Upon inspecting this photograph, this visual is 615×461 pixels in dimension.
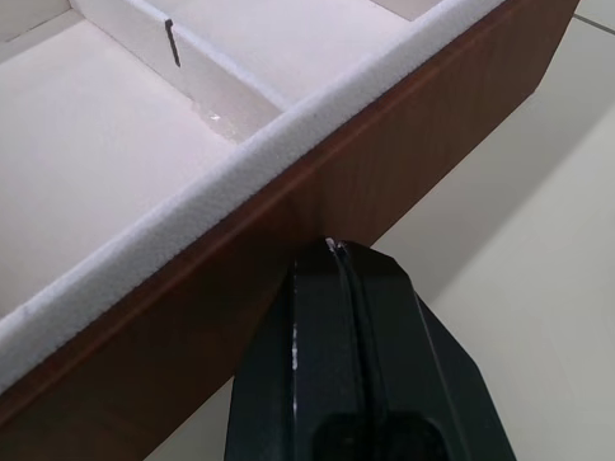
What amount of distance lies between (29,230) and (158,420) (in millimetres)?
67

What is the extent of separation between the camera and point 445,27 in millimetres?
89

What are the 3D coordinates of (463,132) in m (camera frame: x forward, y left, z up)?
(0.125, -0.039, 0.025)

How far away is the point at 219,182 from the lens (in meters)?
0.070

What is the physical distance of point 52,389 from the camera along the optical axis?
2.51 inches

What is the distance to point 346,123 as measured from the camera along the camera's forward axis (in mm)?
82

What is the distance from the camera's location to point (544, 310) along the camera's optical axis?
120 millimetres

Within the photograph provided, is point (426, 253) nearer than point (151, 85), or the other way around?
point (426, 253)

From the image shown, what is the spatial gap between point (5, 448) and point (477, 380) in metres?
0.063

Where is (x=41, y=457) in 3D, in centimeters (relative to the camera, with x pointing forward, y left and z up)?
(7.2, 3.9, -3.3)

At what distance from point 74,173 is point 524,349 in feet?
0.410

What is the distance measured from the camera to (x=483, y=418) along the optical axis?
6.2cm

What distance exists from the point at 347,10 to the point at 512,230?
9.6cm

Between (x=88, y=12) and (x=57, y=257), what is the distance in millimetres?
93

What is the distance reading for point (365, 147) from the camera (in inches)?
3.45

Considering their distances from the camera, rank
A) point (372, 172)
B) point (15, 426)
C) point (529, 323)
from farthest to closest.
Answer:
1. point (529, 323)
2. point (372, 172)
3. point (15, 426)

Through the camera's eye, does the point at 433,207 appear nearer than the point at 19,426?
No

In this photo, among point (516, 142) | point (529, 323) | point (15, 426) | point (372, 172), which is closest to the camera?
point (15, 426)

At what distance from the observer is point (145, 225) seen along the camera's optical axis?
0.065m

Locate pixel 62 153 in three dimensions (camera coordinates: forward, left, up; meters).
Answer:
(0.141, 0.071, 0.022)

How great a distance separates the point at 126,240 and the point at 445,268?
0.085 metres

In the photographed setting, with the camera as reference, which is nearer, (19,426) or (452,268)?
(19,426)

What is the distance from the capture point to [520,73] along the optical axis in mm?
129
